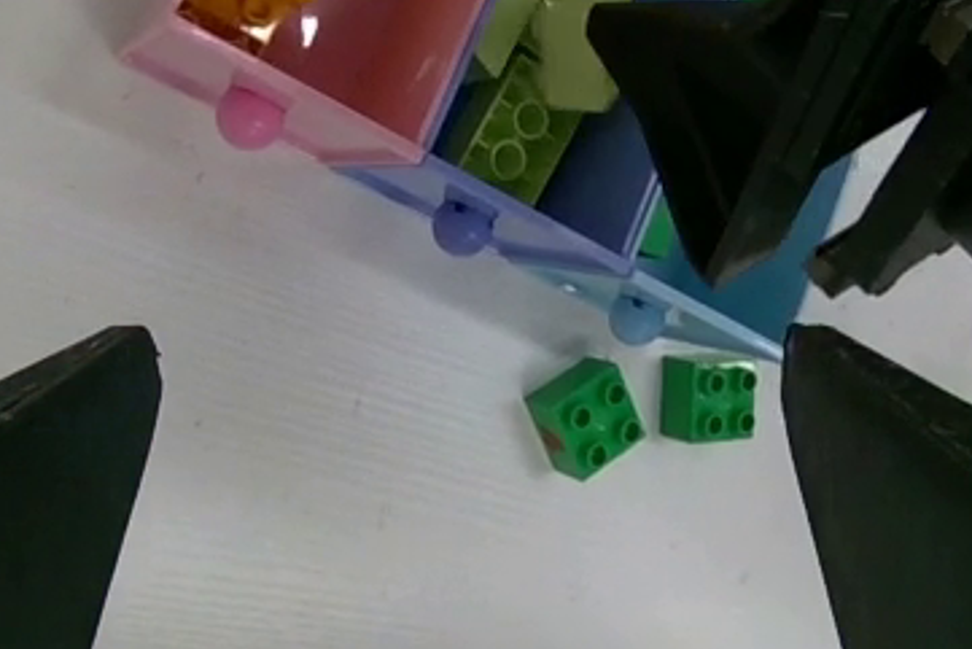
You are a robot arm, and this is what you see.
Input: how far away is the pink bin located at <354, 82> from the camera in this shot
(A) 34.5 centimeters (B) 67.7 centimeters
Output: A
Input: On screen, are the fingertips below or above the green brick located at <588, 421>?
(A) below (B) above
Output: B
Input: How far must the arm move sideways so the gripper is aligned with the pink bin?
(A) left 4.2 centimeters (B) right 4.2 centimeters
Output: A
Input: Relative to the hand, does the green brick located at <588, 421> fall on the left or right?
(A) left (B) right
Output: B
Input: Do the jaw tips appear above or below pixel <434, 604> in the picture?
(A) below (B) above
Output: B
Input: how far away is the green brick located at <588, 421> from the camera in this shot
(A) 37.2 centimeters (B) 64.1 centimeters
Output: A
